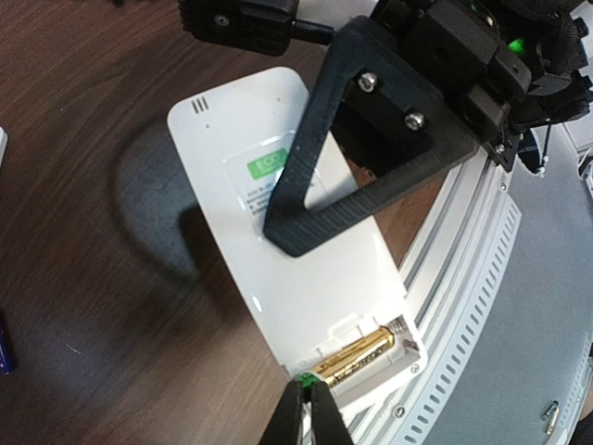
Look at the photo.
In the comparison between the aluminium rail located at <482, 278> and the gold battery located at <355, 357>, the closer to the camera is the gold battery.
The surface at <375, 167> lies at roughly 12.7 cm from the camera.
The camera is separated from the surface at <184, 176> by 20.0 cm.
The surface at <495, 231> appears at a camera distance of 30.7 cm.
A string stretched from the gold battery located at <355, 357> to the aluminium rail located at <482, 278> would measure 24.9 cm.
